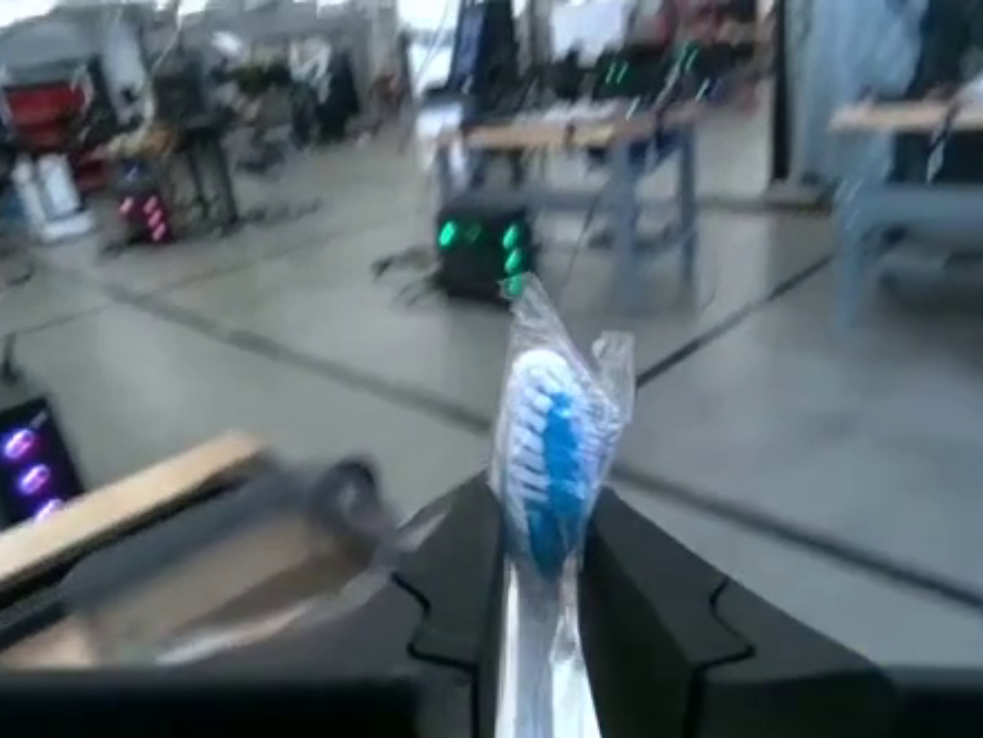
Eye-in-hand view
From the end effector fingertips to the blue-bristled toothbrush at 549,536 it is 0.8 cm.
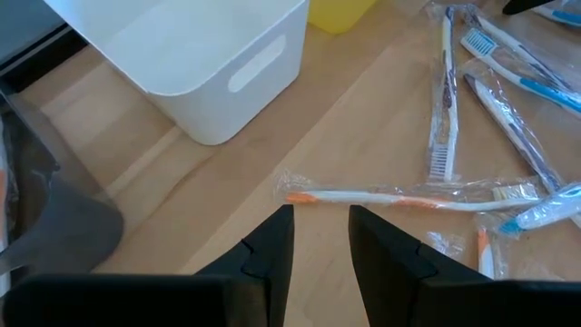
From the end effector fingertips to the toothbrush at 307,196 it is 11.0 cm.
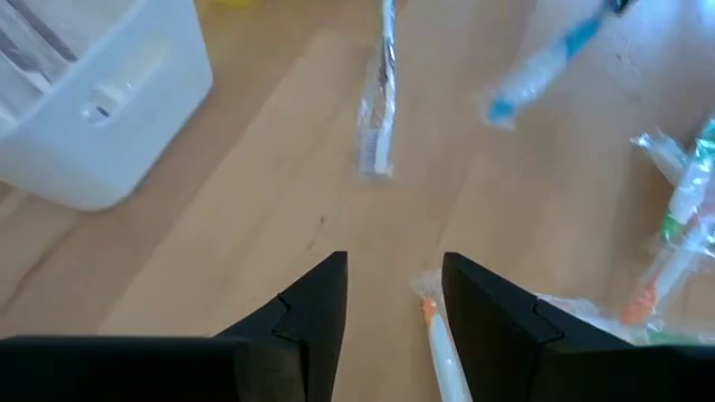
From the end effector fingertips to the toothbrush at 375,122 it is 14.9 cm.
